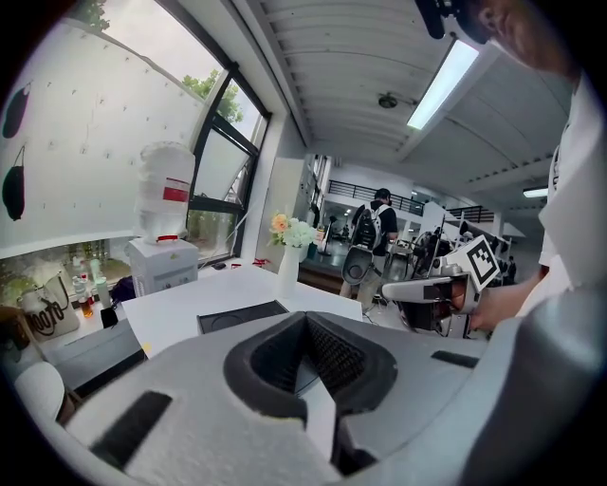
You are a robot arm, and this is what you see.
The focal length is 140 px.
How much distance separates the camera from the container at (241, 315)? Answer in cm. 34.8 centimetres.
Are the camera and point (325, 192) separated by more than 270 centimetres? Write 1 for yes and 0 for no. 1
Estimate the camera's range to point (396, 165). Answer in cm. 242.4 centimetres.
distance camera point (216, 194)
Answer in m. 1.559 metres.
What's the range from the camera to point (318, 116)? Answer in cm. 202.3 centimetres.
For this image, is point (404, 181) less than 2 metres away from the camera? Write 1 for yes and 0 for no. 0
